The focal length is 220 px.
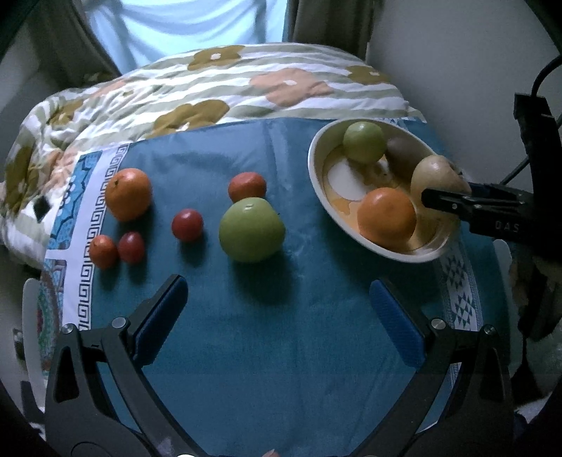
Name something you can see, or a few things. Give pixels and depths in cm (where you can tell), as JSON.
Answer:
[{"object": "bowl", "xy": [318, 176]}, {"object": "pear", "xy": [434, 176], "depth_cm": 16.1}, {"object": "loose green apple", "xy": [251, 229], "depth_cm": 16.3}, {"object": "blue cloth", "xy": [281, 352], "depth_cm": 15.6}, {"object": "flowered quilt", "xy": [211, 88], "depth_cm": 65.5}]

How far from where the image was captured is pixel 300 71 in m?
0.737

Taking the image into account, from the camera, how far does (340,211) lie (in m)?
0.218

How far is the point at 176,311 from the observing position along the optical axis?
9.0 cm

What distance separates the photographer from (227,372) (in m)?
0.145

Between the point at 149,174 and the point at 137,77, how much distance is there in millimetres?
965

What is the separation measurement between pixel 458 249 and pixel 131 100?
3.593 ft

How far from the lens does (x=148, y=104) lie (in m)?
0.649

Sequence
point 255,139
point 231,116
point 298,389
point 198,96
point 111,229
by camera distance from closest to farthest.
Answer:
point 298,389 → point 111,229 → point 255,139 → point 231,116 → point 198,96

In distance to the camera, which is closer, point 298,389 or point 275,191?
point 298,389

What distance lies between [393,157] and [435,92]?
32.85 inches

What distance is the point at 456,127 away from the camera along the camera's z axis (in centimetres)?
60.5

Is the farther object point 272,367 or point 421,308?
point 421,308

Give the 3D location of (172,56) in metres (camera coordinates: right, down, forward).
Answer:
(-0.582, -0.858, 0.826)

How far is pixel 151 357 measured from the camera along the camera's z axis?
0.061 meters

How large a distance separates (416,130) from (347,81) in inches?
22.85

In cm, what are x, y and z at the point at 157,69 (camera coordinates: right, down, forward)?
(-62.2, -74.0, 78.2)

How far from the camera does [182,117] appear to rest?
1.928ft
